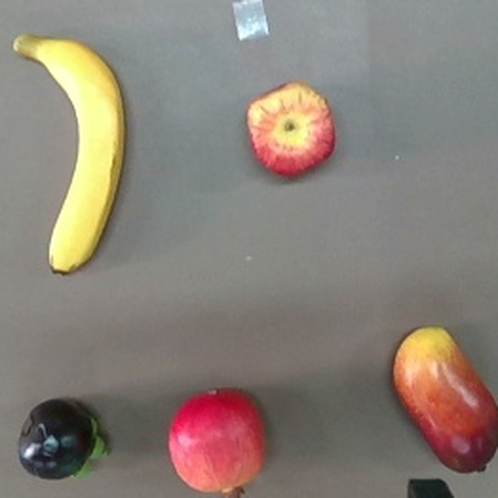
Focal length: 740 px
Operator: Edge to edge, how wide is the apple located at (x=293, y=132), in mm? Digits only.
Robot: 61
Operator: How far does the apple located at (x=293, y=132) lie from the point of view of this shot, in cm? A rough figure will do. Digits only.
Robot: 53
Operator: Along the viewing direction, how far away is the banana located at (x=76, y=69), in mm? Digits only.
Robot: 566
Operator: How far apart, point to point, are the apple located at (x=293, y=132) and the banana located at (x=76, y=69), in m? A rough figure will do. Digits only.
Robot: 0.17
